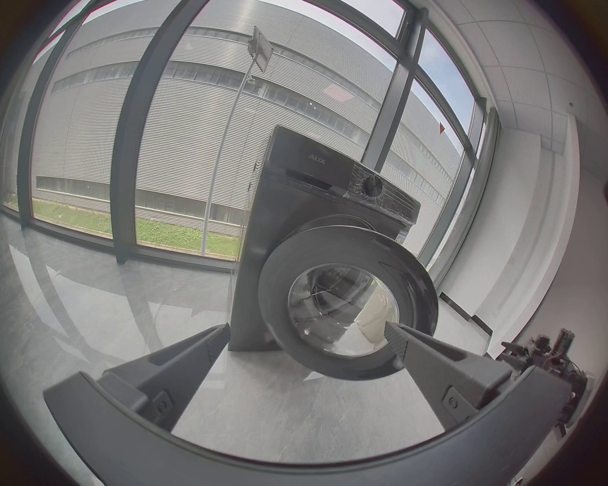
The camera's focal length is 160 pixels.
Input: Which one is more distant from the lens: the spot at pixel x=279, y=229 or the spot at pixel x=429, y=204?
Output: the spot at pixel x=429, y=204
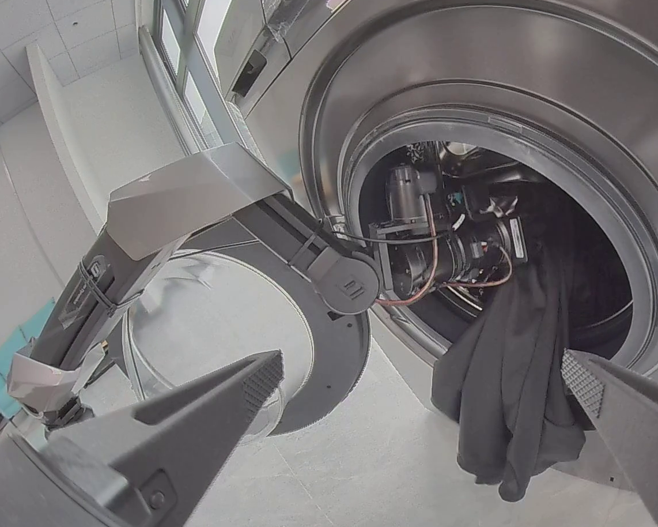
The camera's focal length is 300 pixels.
Input: Which one is more distant from the lens: the spot at pixel x=266, y=290 or the spot at pixel x=636, y=357?
Output: the spot at pixel x=266, y=290
